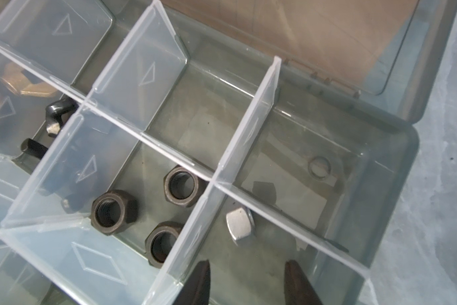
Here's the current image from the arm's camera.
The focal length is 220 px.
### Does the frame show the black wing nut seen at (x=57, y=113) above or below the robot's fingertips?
above

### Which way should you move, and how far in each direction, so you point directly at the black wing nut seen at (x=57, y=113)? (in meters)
left: 0.129 m / up: 0.036 m

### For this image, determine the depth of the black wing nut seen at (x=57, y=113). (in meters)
0.156 m

